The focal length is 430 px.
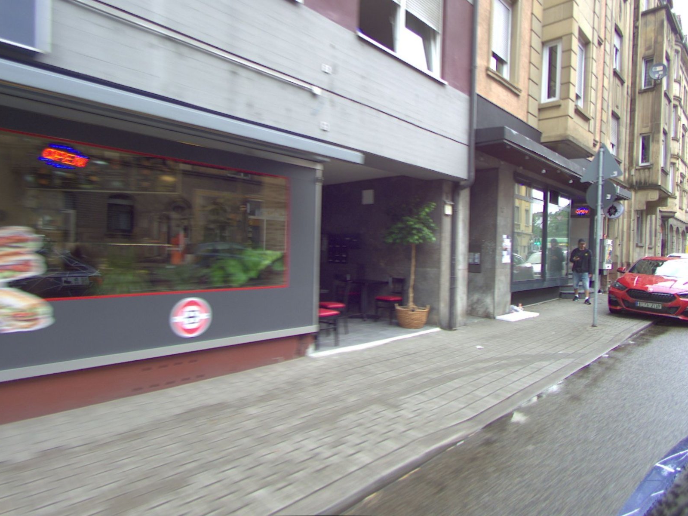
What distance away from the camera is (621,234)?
18.3 metres

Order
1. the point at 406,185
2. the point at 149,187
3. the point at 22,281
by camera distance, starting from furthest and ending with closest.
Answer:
the point at 406,185, the point at 149,187, the point at 22,281

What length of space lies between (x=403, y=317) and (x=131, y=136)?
17.7ft

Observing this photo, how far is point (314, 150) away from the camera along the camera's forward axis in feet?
14.4

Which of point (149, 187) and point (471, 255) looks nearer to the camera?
point (149, 187)

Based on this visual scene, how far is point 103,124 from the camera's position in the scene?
3598 millimetres

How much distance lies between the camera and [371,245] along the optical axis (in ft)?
29.7

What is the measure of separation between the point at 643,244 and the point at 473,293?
48.8 ft

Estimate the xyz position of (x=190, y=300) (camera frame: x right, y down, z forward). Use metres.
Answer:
(-1.57, 0.42, 4.31)

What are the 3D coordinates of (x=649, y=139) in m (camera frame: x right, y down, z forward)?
(14.65, -5.50, 21.04)

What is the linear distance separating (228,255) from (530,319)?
6853 mm

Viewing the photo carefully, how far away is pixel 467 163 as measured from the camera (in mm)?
7820

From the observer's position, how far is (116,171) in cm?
687

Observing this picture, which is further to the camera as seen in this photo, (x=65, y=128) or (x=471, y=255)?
(x=471, y=255)

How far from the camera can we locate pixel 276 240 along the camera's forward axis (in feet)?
17.8

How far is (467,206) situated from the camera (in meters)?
9.61

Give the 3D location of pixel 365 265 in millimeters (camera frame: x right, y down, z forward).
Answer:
(453, 160, 9232)

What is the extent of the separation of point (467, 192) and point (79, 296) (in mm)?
6690

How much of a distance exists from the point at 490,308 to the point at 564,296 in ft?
16.8

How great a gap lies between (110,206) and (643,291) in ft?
40.1

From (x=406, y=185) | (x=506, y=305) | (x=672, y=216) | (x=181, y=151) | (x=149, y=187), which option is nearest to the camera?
(x=181, y=151)

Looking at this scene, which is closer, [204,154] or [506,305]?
[204,154]

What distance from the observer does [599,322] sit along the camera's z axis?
8.70 meters
